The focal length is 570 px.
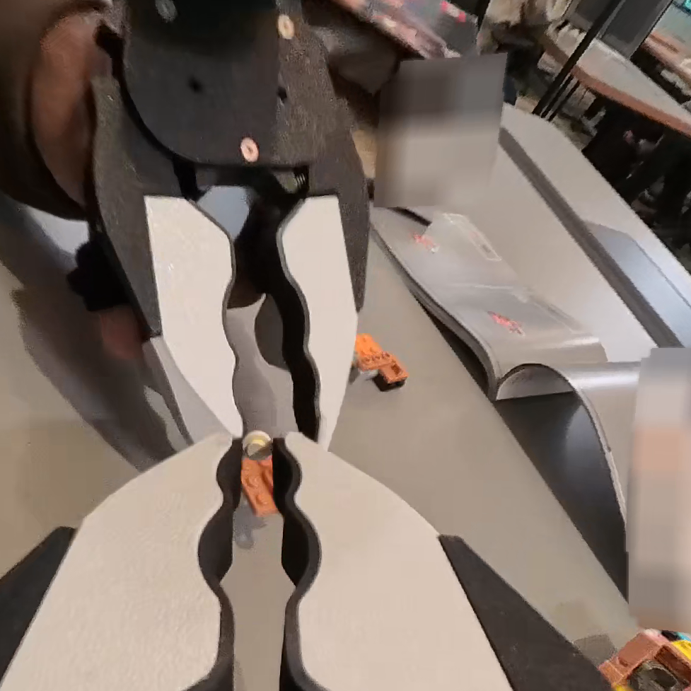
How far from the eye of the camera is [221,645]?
6.7cm

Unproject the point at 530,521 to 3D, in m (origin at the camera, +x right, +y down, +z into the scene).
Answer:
(0.093, 0.095, 0.298)

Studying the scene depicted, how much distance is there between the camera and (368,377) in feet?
1.027

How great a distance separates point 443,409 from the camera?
333 millimetres

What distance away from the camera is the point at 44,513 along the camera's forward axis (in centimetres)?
17.4

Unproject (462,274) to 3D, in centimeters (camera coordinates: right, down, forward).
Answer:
(7.9, -4.2, 45.4)

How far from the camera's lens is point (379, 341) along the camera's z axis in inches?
13.84

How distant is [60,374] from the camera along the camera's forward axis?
0.220 m

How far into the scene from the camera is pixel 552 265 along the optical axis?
567 mm

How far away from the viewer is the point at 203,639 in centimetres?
6.7

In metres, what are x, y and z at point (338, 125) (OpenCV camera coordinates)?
(-0.006, -0.071, 0.223)

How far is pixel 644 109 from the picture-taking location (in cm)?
248.1
